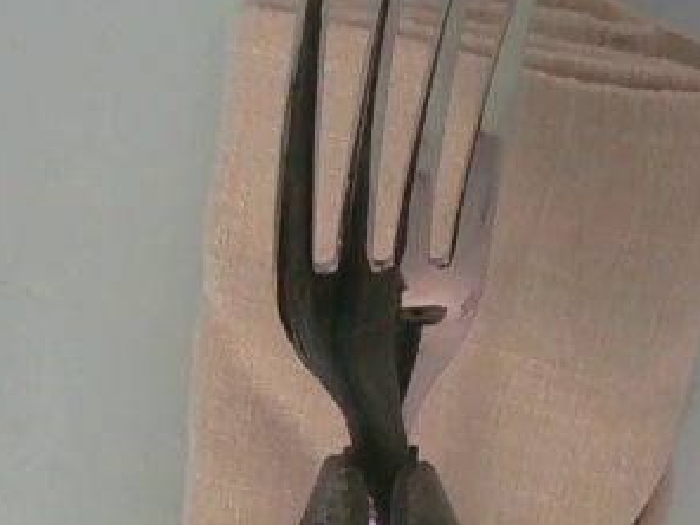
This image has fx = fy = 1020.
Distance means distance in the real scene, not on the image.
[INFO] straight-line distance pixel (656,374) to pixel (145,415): 102 mm.
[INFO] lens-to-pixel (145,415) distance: 204 mm.
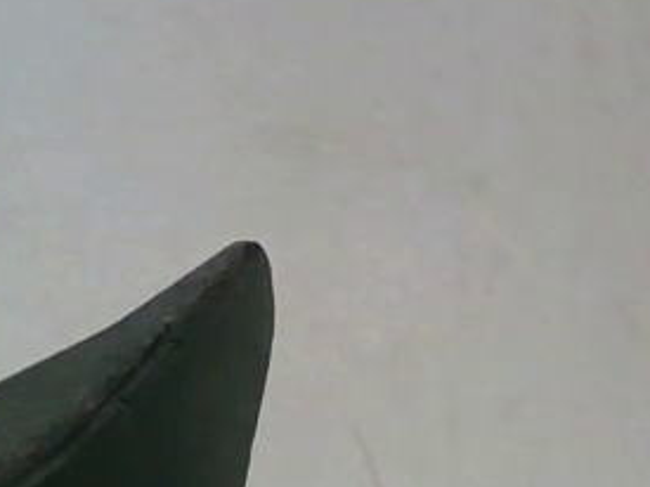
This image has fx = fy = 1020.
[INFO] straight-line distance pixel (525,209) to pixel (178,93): 123 mm.
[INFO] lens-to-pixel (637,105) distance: 338 mm.
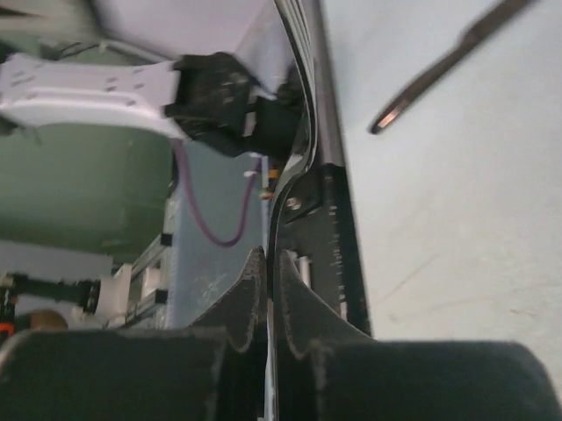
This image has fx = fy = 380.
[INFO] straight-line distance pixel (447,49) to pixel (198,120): 218 mm.
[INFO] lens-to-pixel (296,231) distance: 414 mm.
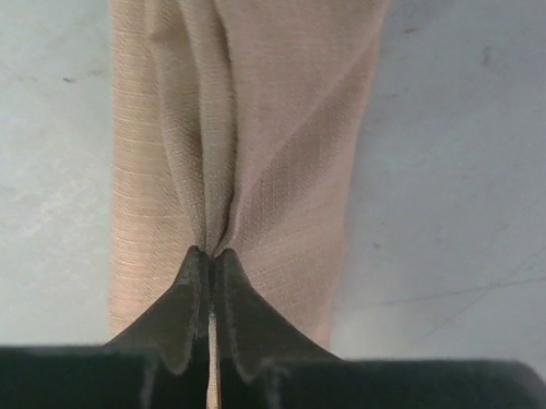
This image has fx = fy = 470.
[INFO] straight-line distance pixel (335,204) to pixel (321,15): 73 mm.
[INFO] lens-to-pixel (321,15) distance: 158 mm.
